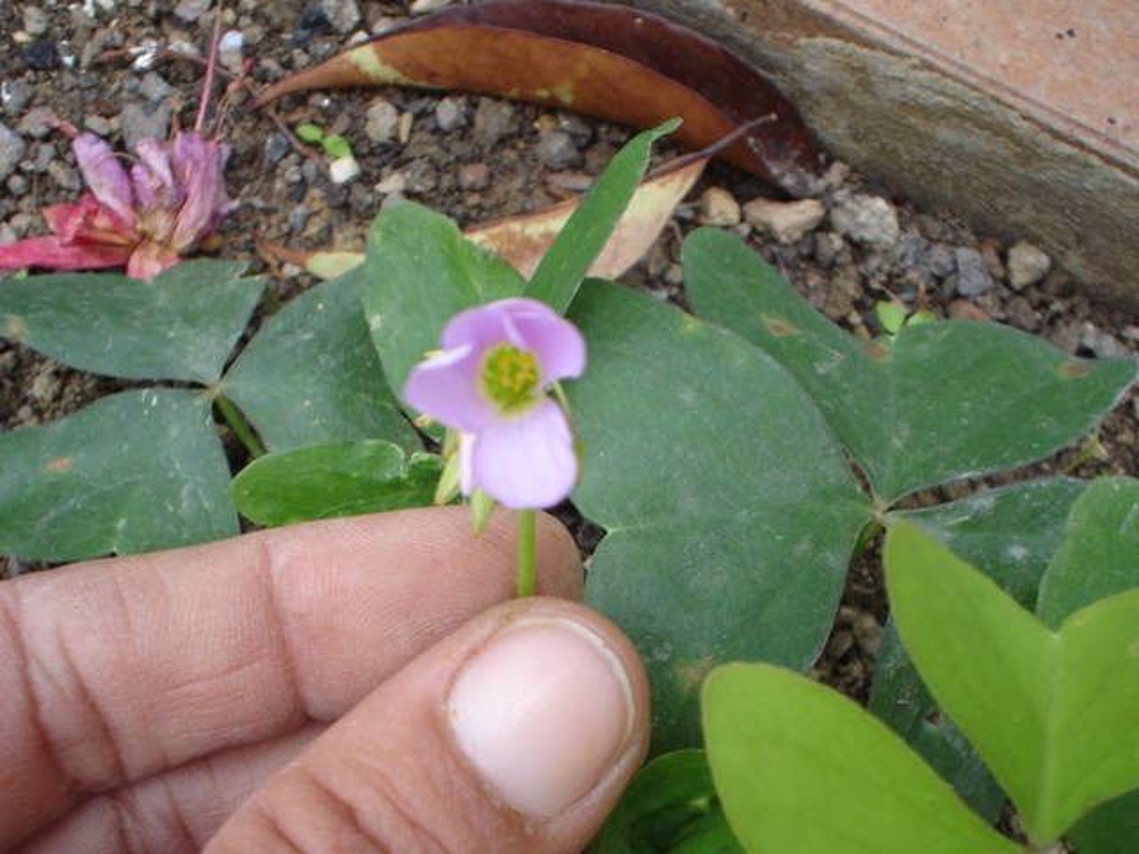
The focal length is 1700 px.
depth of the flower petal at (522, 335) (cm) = 14
